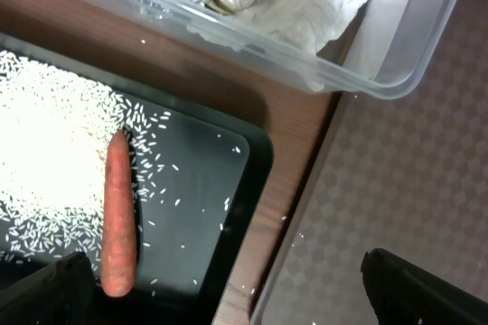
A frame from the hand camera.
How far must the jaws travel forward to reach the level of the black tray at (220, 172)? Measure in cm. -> 15.4cm
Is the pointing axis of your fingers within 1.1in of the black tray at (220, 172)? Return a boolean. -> False
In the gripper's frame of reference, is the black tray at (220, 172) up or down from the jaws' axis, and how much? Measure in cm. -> Down 4.7cm
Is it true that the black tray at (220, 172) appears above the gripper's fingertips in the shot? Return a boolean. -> True
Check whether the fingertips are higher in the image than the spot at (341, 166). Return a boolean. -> False
